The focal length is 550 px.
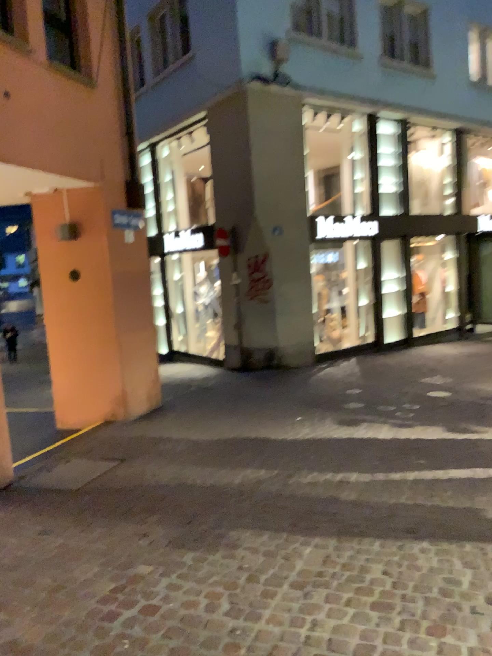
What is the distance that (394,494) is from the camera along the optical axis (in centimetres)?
385

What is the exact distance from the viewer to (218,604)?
2555 mm

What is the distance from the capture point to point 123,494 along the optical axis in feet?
13.2

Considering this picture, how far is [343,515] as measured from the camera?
139 inches

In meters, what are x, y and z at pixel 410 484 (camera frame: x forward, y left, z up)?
(4.03, -1.22, -1.21)

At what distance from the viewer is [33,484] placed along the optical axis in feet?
14.1

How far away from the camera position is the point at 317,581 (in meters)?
2.74

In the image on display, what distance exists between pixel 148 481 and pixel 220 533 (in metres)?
1.12

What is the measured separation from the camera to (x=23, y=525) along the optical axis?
355 centimetres

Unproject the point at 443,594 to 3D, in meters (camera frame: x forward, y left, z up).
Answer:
(2.57, -0.93, -1.29)

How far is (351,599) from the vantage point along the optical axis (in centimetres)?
256

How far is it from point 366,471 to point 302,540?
1.31 m

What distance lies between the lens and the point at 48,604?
102 inches

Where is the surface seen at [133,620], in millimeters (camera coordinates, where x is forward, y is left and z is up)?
(2443, 499, -1338)
